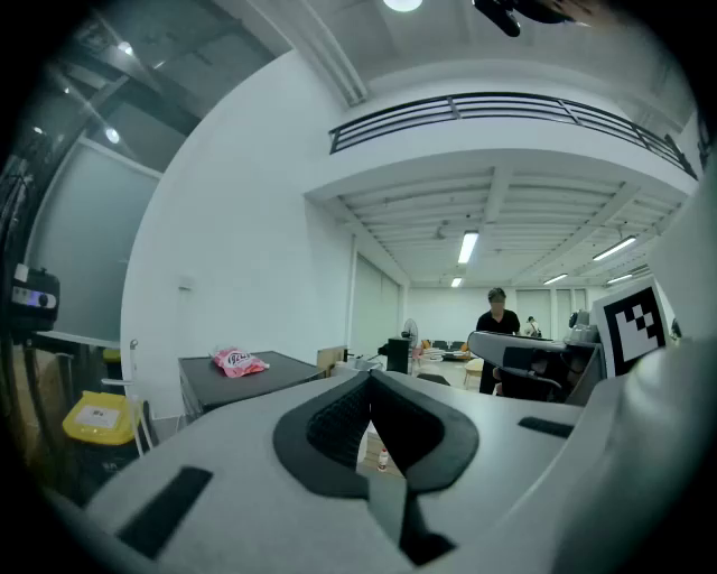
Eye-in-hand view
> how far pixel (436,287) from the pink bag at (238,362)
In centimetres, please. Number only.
608
